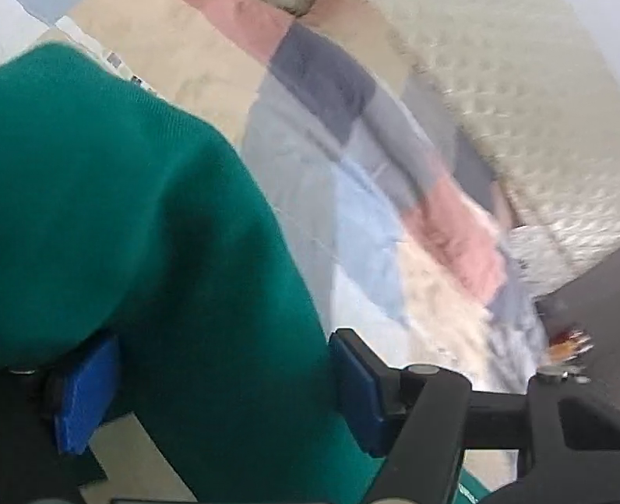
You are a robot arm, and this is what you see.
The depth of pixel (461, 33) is 117.8 centimetres.
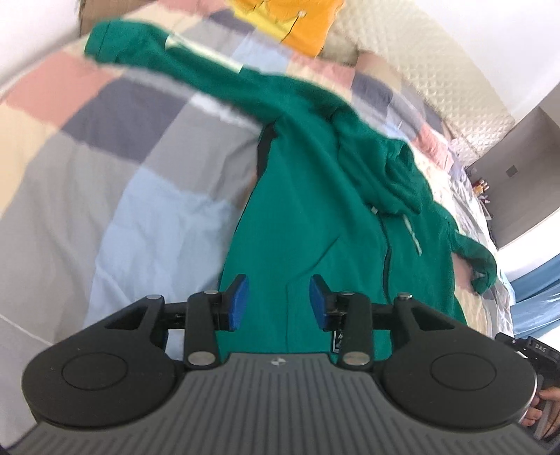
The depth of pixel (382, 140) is 61.6 centimetres.
